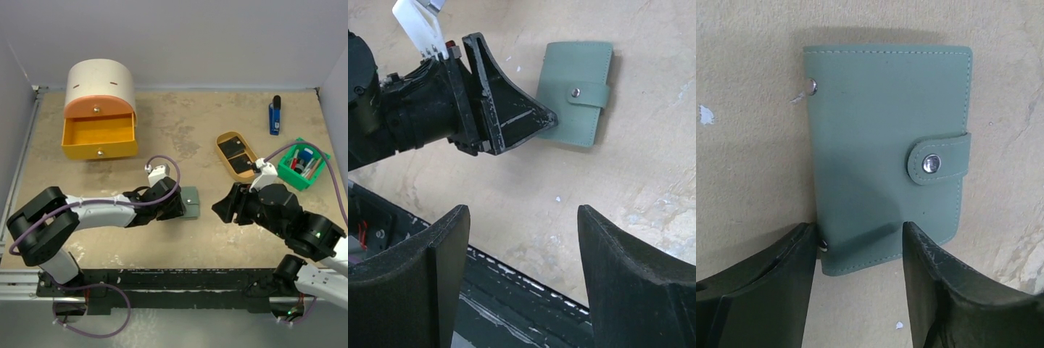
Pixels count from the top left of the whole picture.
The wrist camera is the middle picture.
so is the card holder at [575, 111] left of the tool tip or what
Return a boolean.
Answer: false
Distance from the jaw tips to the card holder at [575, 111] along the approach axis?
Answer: 17 centimeters
